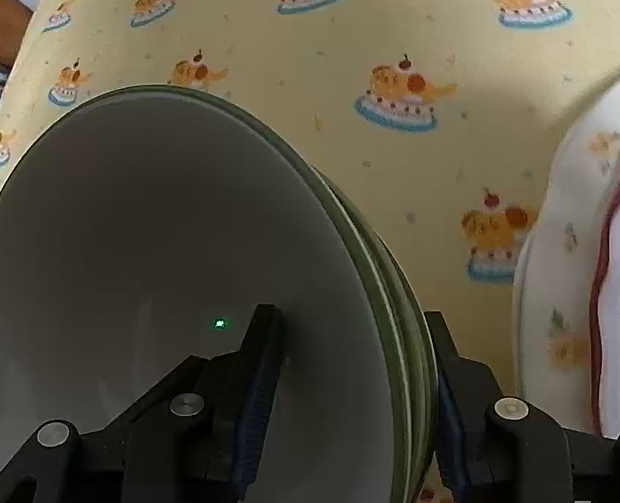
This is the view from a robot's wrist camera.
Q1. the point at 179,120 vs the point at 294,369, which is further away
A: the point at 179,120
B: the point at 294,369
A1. B

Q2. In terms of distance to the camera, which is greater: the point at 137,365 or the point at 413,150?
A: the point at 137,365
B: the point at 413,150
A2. B

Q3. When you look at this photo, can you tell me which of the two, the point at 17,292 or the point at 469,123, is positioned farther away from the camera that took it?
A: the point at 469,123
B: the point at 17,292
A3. A

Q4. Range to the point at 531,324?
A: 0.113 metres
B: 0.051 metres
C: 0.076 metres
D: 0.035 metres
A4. A

